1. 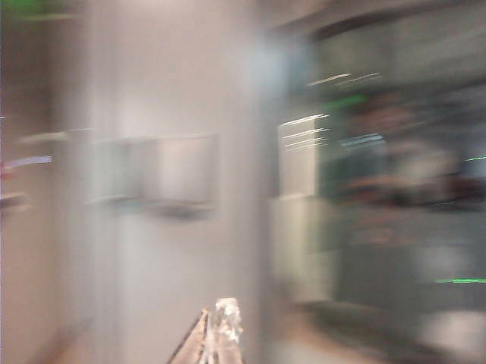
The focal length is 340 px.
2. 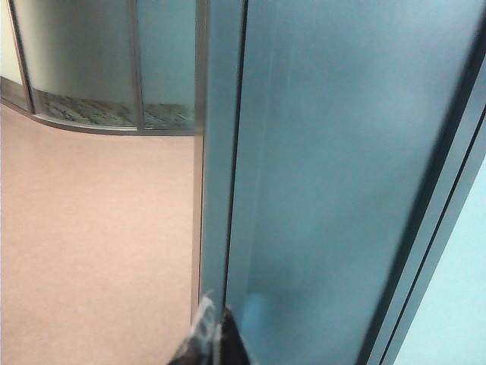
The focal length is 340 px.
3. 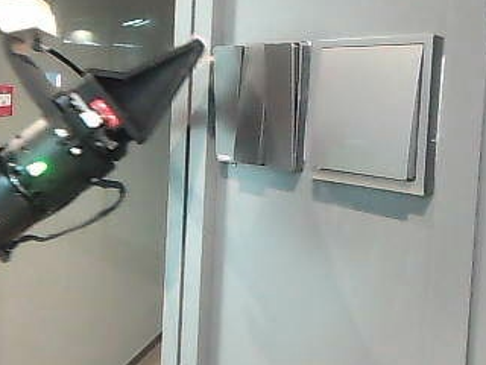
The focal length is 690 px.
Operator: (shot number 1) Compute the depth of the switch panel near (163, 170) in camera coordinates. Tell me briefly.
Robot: Roughly 44.3 centimeters.
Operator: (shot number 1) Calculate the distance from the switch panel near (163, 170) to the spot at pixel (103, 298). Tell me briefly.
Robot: Roughly 23.9 centimeters.
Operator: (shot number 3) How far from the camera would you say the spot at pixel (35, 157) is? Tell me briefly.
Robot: Estimated at 44.9 centimeters.
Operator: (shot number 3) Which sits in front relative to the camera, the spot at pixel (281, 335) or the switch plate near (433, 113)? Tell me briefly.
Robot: The switch plate near (433, 113), it seems.
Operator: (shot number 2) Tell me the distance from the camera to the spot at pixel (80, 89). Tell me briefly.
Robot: Looks like 238.4 centimeters.
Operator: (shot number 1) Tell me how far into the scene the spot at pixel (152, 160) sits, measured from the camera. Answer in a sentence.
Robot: The camera is 45.5 centimeters from the spot at pixel (152, 160).
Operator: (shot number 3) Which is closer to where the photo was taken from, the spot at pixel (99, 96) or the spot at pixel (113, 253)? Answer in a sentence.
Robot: The spot at pixel (99, 96) is closer to the camera.
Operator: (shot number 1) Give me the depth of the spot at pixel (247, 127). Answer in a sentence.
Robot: It's 36.9 centimeters away.
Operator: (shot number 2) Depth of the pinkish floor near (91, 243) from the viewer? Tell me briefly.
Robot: Maybe 148.3 centimeters.
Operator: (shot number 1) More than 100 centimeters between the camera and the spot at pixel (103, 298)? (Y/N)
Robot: N
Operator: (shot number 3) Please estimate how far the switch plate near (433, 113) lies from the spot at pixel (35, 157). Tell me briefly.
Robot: Roughly 25.1 centimeters.
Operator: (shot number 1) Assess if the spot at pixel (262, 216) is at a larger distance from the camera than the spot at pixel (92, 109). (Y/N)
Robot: N
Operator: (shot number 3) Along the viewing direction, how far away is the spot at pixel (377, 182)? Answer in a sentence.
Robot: That's 40.5 centimeters.
